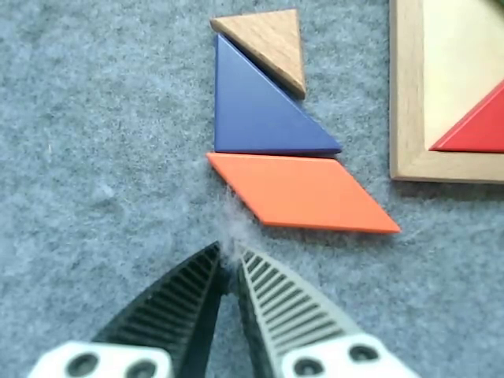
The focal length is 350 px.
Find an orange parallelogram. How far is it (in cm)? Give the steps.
Location: (303, 193)
Opposite edges: (301, 227), (305, 158)
Apparent size = √((305 − 301)² + (227 − 158)²) = 69 px
Physical size ≈ 2.5 cm
Distance from the camera = focal length × physical size / apparent size = 350 × 2.5 / 69 = 12.7 cm
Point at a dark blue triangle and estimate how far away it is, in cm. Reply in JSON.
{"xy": [256, 110], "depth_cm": 13.1}
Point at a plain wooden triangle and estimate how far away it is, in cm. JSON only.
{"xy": [268, 40], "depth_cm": 13.3}
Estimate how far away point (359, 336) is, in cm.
7.9
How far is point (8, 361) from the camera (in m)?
0.13
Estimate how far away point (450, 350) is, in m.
0.12
